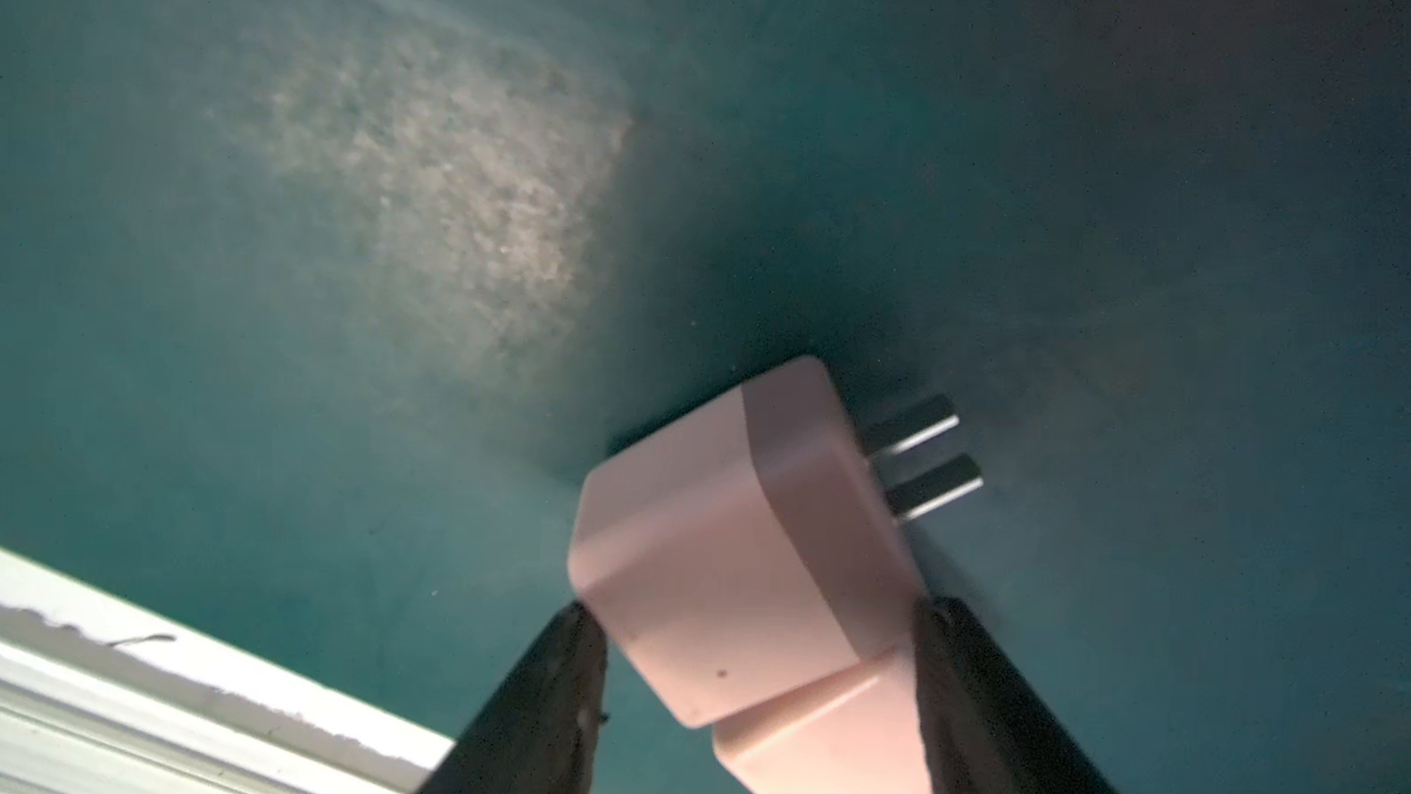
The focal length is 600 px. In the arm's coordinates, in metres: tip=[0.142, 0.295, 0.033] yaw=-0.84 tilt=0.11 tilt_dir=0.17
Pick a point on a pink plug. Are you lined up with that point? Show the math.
Pink plug: at (720, 531)
Where the gripper would land: (738, 662)
Error right in the picture ≈ -0.003 m
Error up in the picture ≈ 0.024 m
Picture right, in the arm's axes = (cos(yaw), sin(yaw)) = (cos(-0.84), sin(-0.84)) = (0.667, -0.745)
Picture up, in the arm's axes = (-sin(yaw), cos(yaw)) = (0.745, 0.667)
Move = error right · picture right + error up · picture up = -0.003 · (0.667, -0.745) + 0.024 · (0.745, 0.667) = (0.016, 0.018) m
Target = tip + move = (0.142, 0.295) + (0.016, 0.018) = (0.158, 0.313) m
Distance to move = √(0.016² + 0.018²) = 0.024 m
Lined up (within 0.02 m)? 0.024 ≥ 0.02, so no
